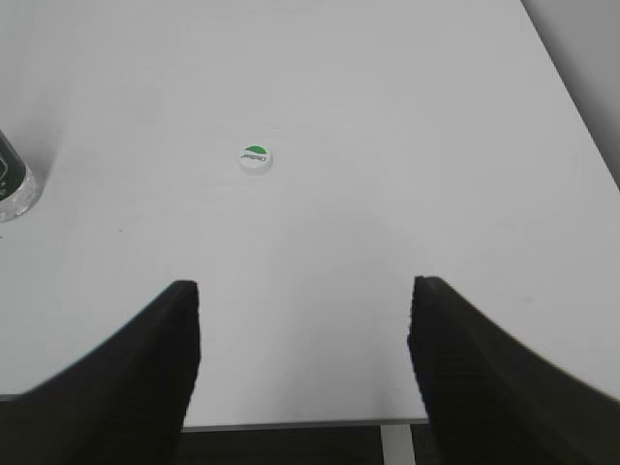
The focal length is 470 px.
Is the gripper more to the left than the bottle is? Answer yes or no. no
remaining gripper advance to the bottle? 27.7 cm
